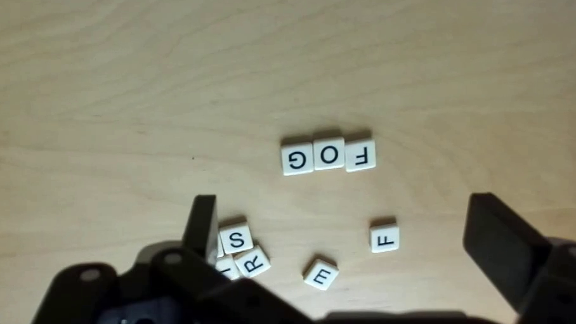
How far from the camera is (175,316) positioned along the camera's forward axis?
11.4 centimetres

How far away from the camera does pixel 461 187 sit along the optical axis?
1.019ft

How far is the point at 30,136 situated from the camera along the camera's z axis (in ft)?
0.81

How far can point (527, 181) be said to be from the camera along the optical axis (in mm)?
317

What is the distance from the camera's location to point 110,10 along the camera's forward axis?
227 mm

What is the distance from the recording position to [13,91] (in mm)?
235

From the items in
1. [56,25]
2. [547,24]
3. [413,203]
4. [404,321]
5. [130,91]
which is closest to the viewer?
[404,321]

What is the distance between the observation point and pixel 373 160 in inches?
11.24

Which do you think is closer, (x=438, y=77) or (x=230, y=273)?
(x=438, y=77)

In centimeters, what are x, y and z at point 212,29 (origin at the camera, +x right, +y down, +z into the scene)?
(-4.0, -6.9, 24.0)

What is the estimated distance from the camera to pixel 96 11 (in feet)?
0.74

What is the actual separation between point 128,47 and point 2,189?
0.11m

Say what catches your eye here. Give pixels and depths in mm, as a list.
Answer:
- table (101,68): 238 mm

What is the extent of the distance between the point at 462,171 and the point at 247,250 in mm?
147

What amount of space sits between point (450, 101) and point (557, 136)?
8.0cm

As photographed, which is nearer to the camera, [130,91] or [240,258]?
[130,91]

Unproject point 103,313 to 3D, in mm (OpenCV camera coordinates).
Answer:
(-38, 31, 94)

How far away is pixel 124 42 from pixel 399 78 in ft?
0.50
